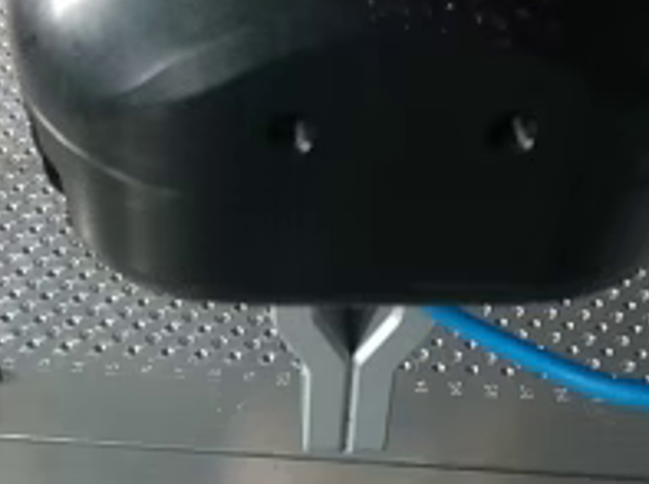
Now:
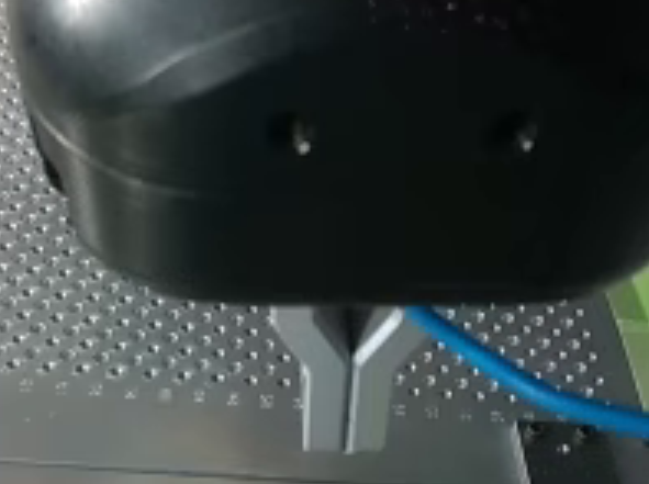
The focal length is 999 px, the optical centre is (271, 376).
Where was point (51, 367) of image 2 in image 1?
[238, 356]
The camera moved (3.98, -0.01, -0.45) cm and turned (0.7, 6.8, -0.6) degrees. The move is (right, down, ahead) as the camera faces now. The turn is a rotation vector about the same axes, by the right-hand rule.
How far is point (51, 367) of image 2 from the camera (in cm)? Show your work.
Match in image 1: (238, 356)
Lens distortion: small
With the camera's turn undone = (238, 356) rotated by (-0.7, -6.8, 0.6) degrees = (118, 367)
Disparity in x = 118 - 51 = 67 px
Pixels from centre = 118 - 271 = -153 px
Depth = (focal length * move right - pixels from centre * move ahead) / disparity = (999 * 3.98 - (-153) * (-0.45)) / 67 = (3976.02 - 68.85) / 67 = 3907.17 / 67 = 58.3 cm
